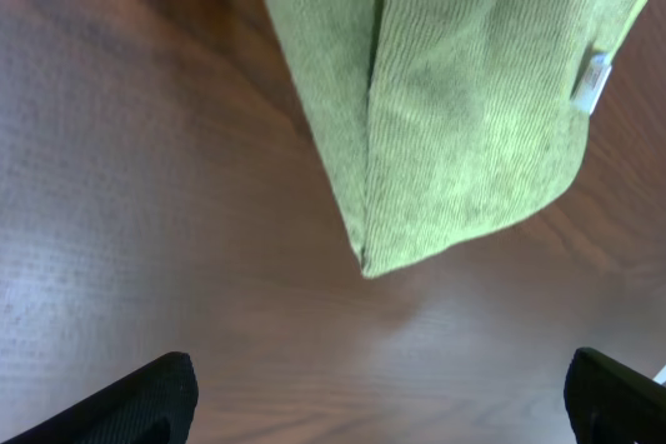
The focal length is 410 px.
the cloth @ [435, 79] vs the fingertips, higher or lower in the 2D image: Higher.
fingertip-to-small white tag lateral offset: 10.3 cm to the right.
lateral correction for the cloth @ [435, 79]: Right.
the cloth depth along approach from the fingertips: 8.9 cm.
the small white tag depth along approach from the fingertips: 12.5 cm.
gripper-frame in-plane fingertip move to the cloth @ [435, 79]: 2.4 cm to the right and 5.5 cm up.
